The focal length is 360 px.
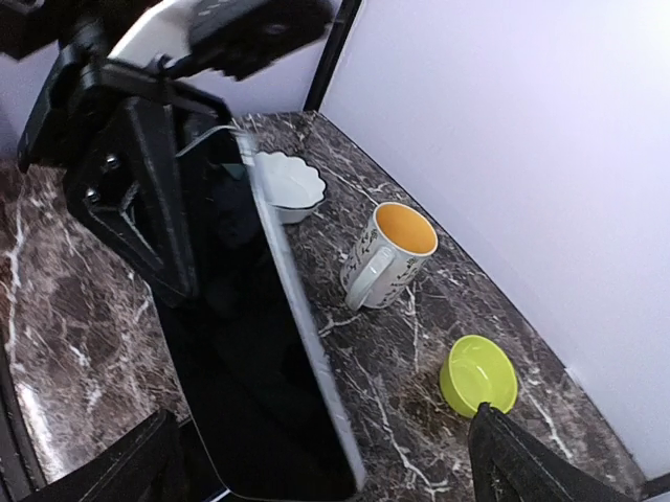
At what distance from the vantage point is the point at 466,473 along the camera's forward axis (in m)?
0.35

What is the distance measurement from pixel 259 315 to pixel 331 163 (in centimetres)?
59.6

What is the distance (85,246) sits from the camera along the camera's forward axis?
0.38 m

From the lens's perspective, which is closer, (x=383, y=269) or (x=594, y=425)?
(x=383, y=269)

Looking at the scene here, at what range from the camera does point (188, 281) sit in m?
0.12

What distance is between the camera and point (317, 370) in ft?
0.36

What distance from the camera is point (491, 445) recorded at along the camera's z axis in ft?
0.27

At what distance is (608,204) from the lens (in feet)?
1.46

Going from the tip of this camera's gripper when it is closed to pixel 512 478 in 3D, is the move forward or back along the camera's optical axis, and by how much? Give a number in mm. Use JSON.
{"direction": "back", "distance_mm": 24}

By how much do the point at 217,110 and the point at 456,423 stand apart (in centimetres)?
43.0

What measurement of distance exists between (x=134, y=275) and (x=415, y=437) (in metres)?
0.38

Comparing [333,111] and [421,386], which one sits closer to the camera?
[421,386]

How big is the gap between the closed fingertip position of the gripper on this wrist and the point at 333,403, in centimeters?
1.6

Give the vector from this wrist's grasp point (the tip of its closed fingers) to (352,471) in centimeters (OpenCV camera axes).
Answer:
(0.9, 2.3, 1.3)

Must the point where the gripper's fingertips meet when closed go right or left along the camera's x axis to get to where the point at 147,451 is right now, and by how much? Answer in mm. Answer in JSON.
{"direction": "left", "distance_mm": 46}

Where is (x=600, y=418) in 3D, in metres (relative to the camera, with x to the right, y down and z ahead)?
(0.506, 0.308, 0.476)

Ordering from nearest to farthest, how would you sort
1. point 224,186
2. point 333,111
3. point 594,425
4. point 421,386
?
point 224,186 < point 421,386 < point 594,425 < point 333,111

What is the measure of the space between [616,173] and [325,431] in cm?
57.8

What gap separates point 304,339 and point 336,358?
1.031 ft

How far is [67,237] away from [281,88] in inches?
22.90

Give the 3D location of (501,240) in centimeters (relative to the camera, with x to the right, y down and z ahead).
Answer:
(32.6, -2.2, 60.9)

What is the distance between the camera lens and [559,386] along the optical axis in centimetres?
49.6

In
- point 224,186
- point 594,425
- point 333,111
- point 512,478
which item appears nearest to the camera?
point 512,478

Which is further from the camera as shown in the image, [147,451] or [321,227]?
[321,227]

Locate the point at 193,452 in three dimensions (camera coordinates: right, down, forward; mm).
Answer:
(-121, 184, 278)

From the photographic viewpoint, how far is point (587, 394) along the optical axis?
52.6cm

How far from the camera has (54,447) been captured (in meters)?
0.23
